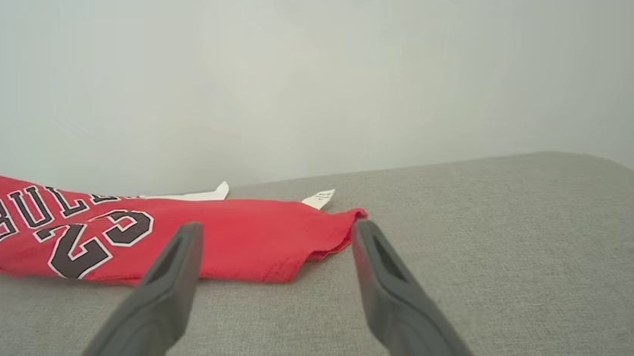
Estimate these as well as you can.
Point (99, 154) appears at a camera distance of 66.7 cm.
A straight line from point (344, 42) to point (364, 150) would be 17.5 cm long.
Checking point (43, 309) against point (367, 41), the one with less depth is point (43, 309).
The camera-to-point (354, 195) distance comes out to 42.7 cm.
